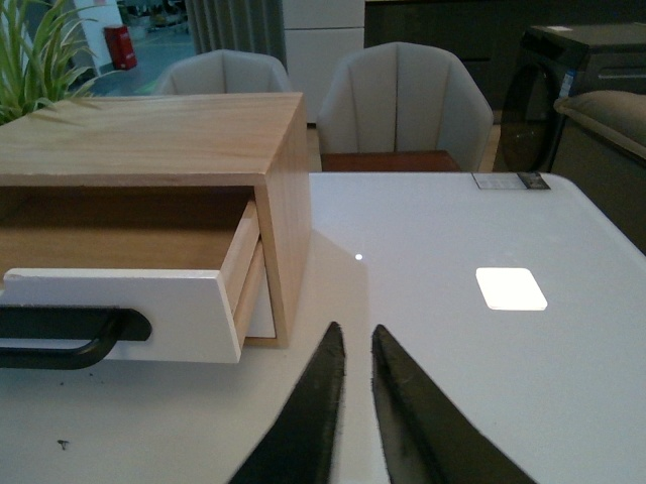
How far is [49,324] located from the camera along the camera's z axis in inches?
10.11

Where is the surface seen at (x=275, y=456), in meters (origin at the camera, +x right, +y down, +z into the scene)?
(-0.007, 0.032, 0.060)

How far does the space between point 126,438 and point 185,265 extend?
174mm

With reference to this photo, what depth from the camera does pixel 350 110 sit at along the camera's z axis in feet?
3.826

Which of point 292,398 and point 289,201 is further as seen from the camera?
point 289,201

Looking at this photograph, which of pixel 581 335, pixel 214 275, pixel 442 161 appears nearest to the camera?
pixel 214 275

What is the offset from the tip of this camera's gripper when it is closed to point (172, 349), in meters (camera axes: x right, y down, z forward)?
(-0.110, 0.048, 0.172)

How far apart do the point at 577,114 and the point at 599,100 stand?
7.8 centimetres

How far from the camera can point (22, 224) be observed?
443 mm

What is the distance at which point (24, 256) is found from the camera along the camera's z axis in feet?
1.280

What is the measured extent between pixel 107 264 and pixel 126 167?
0.307 feet

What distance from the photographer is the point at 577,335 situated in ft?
1.549

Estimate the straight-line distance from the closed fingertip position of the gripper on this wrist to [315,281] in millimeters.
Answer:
465

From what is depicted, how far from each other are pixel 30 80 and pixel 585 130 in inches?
63.90

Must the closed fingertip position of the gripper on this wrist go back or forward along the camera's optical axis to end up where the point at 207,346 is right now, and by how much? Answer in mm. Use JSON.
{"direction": "forward", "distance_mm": 168}

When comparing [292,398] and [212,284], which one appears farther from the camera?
[212,284]

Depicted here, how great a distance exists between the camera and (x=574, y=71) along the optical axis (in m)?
1.515

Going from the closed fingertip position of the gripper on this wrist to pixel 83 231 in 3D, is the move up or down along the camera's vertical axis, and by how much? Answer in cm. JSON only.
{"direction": "up", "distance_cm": 3.9}

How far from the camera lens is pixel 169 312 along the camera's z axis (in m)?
0.253

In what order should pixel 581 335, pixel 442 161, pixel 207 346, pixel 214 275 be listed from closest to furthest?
pixel 214 275, pixel 207 346, pixel 581 335, pixel 442 161

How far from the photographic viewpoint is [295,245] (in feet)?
1.603

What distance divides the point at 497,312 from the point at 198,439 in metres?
0.376

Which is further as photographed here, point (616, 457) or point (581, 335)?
point (581, 335)

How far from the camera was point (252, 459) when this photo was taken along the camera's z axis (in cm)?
6.0

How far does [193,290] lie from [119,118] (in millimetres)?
342

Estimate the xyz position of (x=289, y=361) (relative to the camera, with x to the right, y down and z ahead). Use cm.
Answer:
(-3.7, 12.6, 44.0)

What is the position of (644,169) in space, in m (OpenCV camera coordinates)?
(0.929, -0.222, 1.150)
